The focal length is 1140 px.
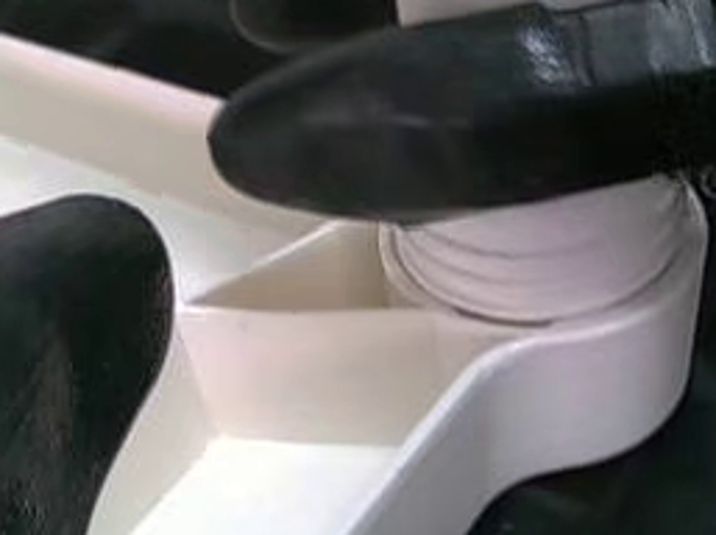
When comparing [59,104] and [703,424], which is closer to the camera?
[703,424]

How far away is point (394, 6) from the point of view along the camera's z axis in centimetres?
19.8

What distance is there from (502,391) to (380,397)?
2.3 centimetres

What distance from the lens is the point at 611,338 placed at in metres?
0.19

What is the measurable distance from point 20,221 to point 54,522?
2.4 centimetres

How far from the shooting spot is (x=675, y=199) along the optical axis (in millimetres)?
185

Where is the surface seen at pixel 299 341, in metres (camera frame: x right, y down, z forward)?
(-0.010, 0.013, 0.202)

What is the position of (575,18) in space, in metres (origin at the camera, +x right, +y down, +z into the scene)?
(0.029, -0.034, 0.150)

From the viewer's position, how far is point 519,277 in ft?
0.60

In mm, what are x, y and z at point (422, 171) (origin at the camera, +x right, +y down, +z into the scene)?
(9, -13, 155)

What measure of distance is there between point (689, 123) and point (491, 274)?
1.81 inches

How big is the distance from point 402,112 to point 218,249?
0.11 meters

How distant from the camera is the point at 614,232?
179 mm

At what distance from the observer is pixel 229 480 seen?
20.8 centimetres

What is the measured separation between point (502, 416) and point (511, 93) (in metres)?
0.07

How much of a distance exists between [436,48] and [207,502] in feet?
0.32

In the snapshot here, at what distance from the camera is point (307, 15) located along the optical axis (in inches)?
7.87

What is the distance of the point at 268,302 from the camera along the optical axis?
20.5cm

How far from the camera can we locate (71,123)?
0.28m
